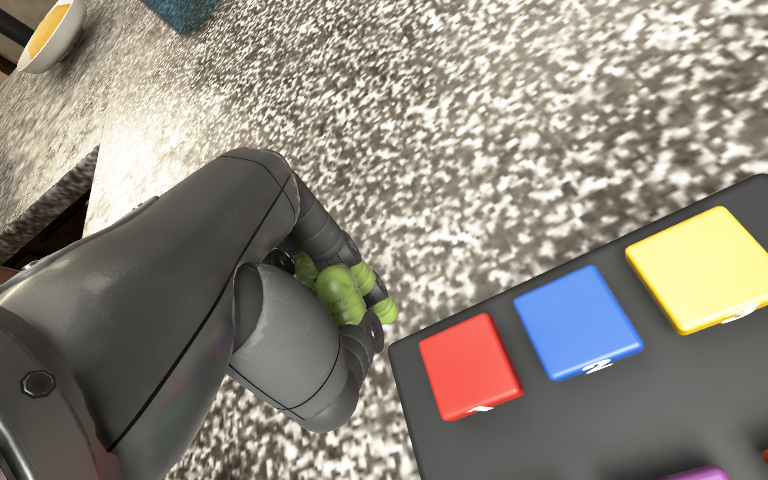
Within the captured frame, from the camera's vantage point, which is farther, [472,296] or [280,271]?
[472,296]

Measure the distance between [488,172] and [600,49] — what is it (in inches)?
4.29

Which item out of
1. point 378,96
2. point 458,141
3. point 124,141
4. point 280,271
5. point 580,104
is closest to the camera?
point 280,271

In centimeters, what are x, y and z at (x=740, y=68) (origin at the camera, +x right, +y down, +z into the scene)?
(19.6, -9.4, 22.0)

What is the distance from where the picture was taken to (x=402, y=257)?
0.951 feet

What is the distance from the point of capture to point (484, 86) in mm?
309

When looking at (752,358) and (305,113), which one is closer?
(752,358)

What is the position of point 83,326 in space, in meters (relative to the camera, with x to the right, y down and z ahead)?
(-0.048, 0.014, 0.065)

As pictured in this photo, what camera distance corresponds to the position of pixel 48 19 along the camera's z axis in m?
1.085

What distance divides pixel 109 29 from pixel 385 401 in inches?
48.49

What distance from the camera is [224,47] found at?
59.0cm

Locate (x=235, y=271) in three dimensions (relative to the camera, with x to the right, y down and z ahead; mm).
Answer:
(-35, 7, 94)

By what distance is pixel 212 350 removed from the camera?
0.260 ft

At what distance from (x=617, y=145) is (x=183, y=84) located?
615 millimetres

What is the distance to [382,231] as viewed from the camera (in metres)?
0.308

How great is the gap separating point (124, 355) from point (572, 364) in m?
0.179

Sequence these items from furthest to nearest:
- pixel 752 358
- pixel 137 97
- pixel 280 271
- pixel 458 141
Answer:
pixel 137 97 > pixel 458 141 > pixel 752 358 > pixel 280 271

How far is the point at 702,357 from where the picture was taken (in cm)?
17.5

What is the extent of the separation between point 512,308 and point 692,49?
0.188 meters

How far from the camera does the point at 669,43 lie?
24.6 centimetres

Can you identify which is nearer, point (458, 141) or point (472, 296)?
point (472, 296)

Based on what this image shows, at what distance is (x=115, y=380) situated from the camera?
64 mm

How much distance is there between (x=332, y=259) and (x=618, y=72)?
22.7cm
